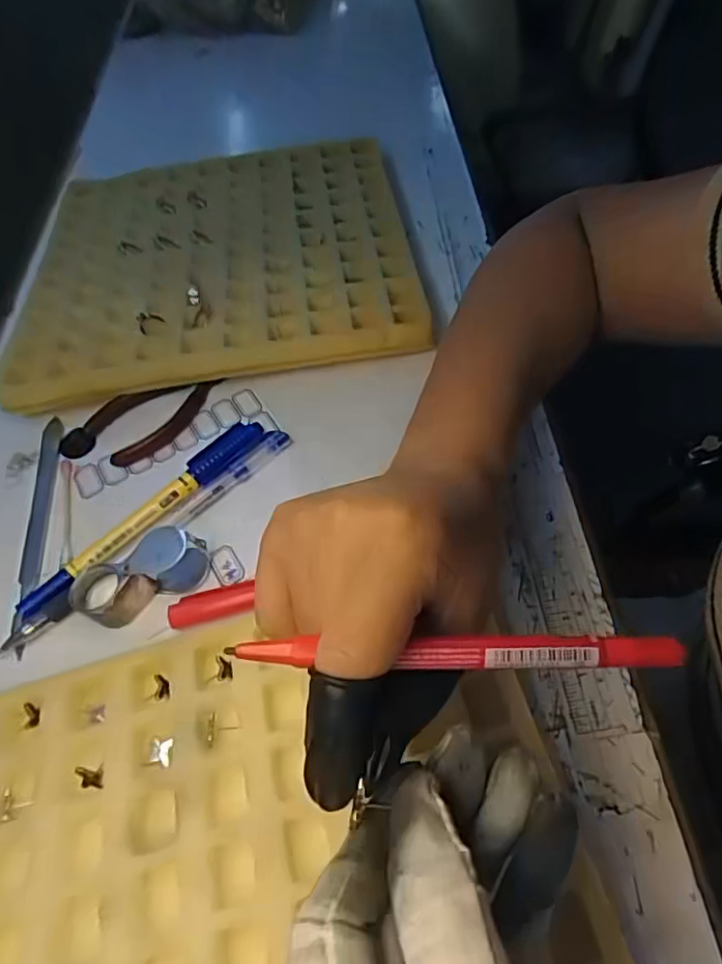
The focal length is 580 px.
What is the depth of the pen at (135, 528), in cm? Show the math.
Edge pixels: (19, 617), (260, 423)
Actual size across the line of sight ≈ 15.9 cm
Size in pixels = sqrt((260 - 19)^2 + (617 - 423)^2) = 309 px
Distance = focal length * actual size / size in pixels = 580 * 15.9 / 309 = 29.8 cm
